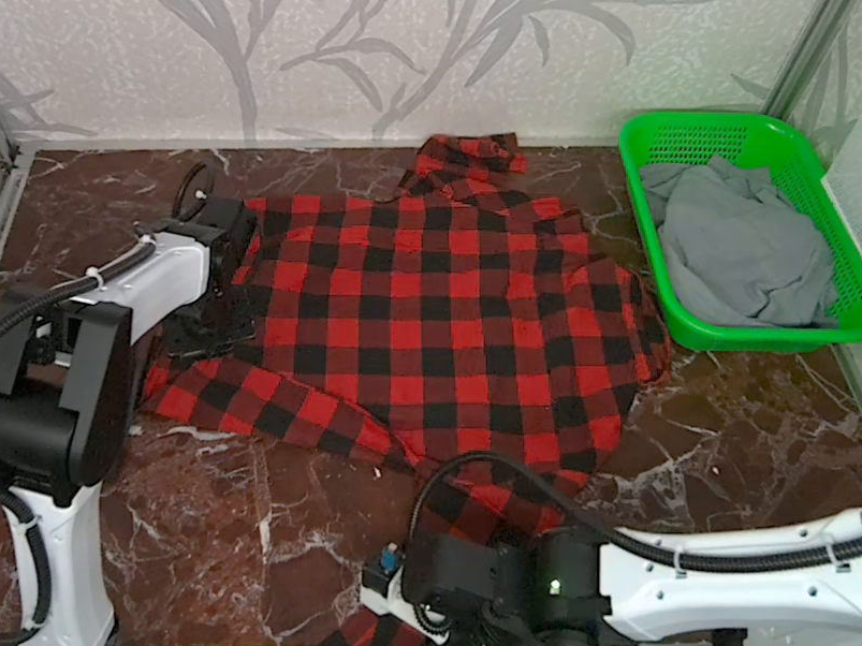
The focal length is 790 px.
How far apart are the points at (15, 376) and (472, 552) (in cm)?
36.7
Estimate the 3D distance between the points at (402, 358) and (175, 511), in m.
0.326
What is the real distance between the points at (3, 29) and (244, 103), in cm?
35.7
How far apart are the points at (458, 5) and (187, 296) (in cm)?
61.2
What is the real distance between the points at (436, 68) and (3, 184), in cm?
70.8
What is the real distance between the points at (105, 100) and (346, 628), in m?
0.822
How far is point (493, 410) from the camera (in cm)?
94.7
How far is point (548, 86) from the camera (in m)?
1.216
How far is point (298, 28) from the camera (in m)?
1.129
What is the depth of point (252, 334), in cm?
91.4
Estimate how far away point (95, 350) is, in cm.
54.2
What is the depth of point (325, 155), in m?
1.243
